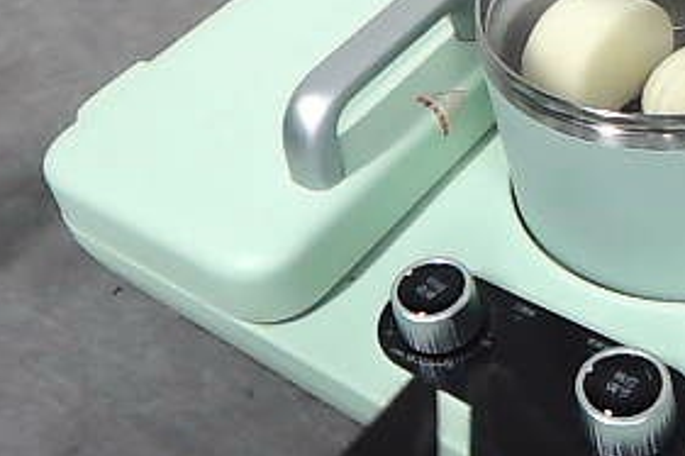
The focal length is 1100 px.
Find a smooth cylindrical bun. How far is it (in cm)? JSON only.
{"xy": [600, 40], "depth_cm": 43.3}
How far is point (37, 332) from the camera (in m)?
0.550
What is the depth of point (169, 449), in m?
0.481
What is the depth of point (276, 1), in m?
0.567
